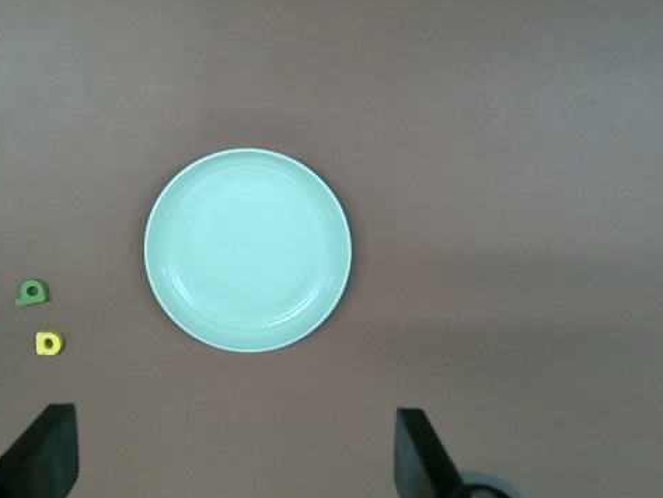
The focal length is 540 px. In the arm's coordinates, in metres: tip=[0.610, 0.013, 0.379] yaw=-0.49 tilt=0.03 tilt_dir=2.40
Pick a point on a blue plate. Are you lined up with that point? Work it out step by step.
Blue plate: at (247, 233)
Going straight down, the gripper lands at: (273, 241)
Gap right in the picture ≈ -0.026 m
Gap up in the picture ≈ 0.009 m
Picture right, in the arm's axes = (cos(yaw), sin(yaw)) = (cos(-0.49), sin(-0.49)) = (0.882, -0.471)
Picture up, in the arm's axes = (-sin(yaw), cos(yaw)) = (0.471, 0.882)
Move = gap right × picture right + gap up × picture up = -0.026 × (0.882, -0.471) + 0.009 × (0.471, 0.882) = (-0.019, 0.020) m
Target = tip + move = (0.610, 0.013) + (-0.019, 0.020) = (0.591, 0.033) m
Length of the move = √((-0.019)² + 0.020²) = 0.028 m
Lined up (within 0.02 m)? 0.028 ≥ 0.02, so no
